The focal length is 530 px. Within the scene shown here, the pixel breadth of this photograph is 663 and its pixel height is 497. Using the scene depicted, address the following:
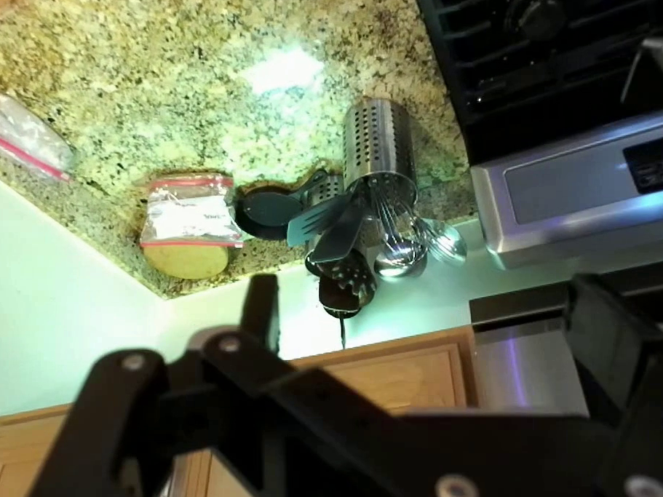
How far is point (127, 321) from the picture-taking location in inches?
47.98

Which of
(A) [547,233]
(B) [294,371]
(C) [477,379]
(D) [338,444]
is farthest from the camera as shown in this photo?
(A) [547,233]

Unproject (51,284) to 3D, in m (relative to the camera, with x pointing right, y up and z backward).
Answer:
(-0.563, -0.072, -1.068)

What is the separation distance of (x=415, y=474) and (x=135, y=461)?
43mm

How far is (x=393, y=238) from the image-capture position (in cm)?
89.1

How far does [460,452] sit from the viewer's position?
8.3 cm

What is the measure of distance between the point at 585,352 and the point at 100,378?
0.412ft

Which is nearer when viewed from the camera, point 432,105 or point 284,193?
point 432,105

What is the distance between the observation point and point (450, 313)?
3.131 ft

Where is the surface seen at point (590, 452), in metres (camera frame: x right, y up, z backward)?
(0.043, -0.034, -0.088)

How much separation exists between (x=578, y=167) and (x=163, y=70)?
66.4cm

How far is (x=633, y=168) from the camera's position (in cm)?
76.6

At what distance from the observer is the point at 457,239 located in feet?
2.893

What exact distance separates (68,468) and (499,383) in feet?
1.431

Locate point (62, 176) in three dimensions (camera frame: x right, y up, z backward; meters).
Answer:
(-0.499, 0.134, -0.988)

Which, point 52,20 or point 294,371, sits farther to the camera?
point 52,20

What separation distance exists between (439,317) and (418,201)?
0.244 m

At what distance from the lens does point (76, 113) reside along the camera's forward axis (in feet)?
3.041

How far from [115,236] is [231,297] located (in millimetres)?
285

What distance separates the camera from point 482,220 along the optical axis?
832 millimetres

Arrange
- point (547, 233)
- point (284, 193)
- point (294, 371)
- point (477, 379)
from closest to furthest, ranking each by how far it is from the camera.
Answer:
point (294, 371), point (477, 379), point (547, 233), point (284, 193)

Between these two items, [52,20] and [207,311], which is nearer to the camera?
[52,20]

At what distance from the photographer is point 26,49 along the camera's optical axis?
0.828 metres
